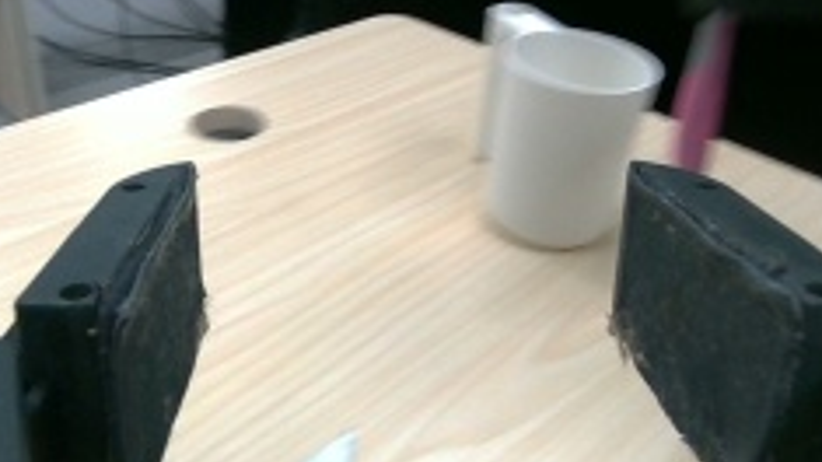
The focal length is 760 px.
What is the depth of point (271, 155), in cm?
47.1
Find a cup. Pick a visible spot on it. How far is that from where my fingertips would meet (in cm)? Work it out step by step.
Where the fingertips would meet: pixel (413, 211), depth ≈ 11.4 cm
Cup: pixel (568, 134), depth ≈ 36.2 cm
Ahead = object depth - fingertip depth = 36.2 - 11.4 = 24.8 cm
Right of the fingertips ≈ 9.5 cm
Down from the fingertips ≈ -2.0 cm
Total distance = sqrt(ahead^2 + right^2 + down^2) = sqrt(24.8^2 + 9.5^2 + (-2.0)^2) = 26.6 cm
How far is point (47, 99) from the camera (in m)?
1.82
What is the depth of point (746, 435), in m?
0.07
